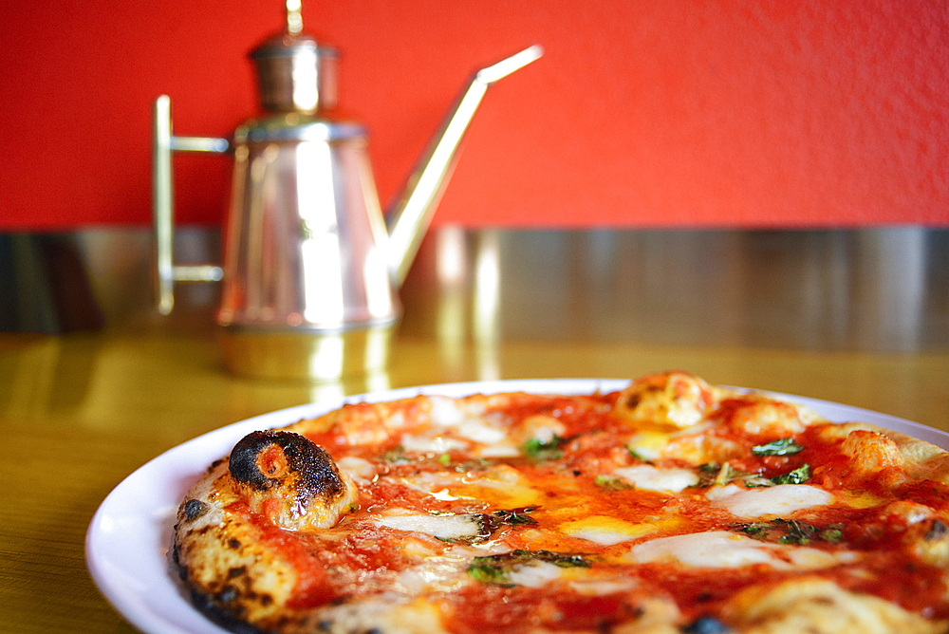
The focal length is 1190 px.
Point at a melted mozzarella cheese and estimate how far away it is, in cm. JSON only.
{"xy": [731, 551], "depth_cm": 32.2}
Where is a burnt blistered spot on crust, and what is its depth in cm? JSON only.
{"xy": [286, 465], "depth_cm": 35.4}
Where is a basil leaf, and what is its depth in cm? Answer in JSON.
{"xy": [515, 561], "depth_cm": 32.5}
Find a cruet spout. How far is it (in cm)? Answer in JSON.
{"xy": [439, 168], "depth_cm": 61.8}
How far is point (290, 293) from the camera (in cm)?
57.1
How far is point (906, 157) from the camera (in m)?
0.632
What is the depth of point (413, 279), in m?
0.709
